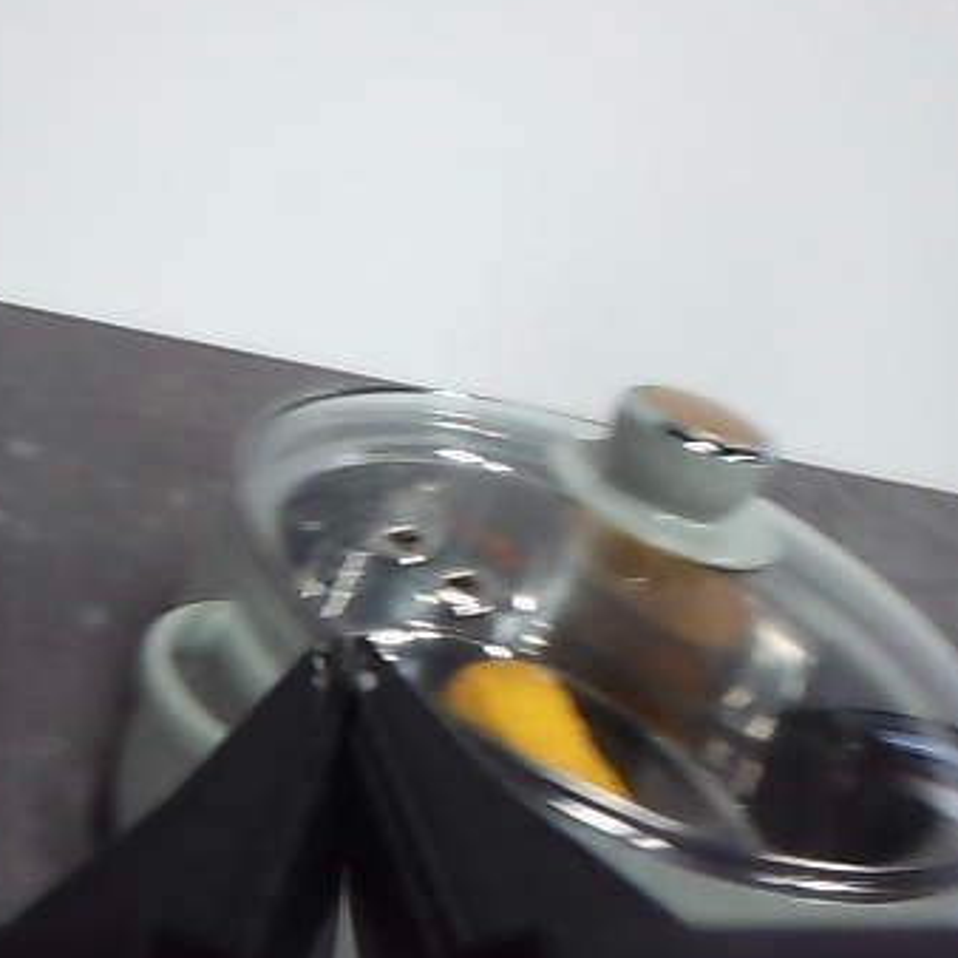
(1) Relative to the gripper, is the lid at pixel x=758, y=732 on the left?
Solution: no
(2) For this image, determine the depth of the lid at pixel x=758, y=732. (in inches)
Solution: 17.6
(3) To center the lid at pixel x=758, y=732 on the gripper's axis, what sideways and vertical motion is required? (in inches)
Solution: right by 5.7, down by 7.3
